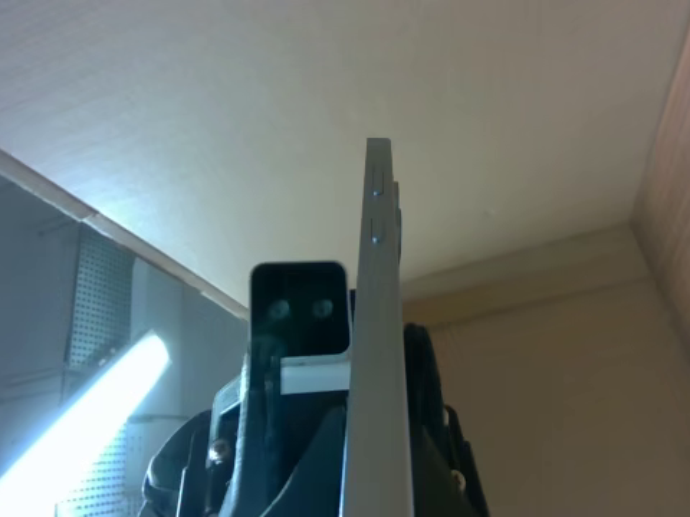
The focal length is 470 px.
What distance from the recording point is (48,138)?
516 mm

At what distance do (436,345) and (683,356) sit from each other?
0.420m

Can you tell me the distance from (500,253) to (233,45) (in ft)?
2.061

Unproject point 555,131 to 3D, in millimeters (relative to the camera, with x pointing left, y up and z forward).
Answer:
(-277, 167, 592)

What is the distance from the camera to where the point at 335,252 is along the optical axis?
810 millimetres

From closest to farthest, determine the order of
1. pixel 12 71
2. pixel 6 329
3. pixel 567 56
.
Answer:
pixel 12 71, pixel 567 56, pixel 6 329

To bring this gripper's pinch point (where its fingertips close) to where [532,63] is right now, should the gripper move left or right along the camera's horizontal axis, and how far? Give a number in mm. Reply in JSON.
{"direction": "right", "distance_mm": 199}

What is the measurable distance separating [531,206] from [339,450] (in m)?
0.751

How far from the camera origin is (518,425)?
795 millimetres

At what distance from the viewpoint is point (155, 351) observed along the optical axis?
5.765 feet

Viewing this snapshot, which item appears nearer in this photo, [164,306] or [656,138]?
[656,138]

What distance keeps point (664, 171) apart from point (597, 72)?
8.67 inches

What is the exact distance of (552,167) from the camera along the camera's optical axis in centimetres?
66.1

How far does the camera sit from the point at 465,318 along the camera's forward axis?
2.992 ft

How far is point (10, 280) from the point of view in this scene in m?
1.980

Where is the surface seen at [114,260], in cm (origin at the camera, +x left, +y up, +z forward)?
(101.7, -0.9, 212.9)

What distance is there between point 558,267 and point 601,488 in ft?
1.253

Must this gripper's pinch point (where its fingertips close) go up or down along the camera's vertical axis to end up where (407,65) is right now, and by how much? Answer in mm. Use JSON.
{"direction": "up", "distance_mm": 236}

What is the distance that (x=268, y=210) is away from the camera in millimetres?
680

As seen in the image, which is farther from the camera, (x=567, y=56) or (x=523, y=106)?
(x=523, y=106)

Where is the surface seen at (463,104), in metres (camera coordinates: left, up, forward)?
(-0.140, 0.181, 0.536)

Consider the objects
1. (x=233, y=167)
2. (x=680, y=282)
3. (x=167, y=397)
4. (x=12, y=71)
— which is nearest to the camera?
(x=12, y=71)

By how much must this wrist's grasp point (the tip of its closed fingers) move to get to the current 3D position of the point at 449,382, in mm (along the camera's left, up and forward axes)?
(-194, -202, 784)

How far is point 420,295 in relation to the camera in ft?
3.150

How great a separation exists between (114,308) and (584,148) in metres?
1.982

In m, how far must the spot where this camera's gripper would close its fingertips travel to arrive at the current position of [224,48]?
0.434

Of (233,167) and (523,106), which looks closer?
(523,106)
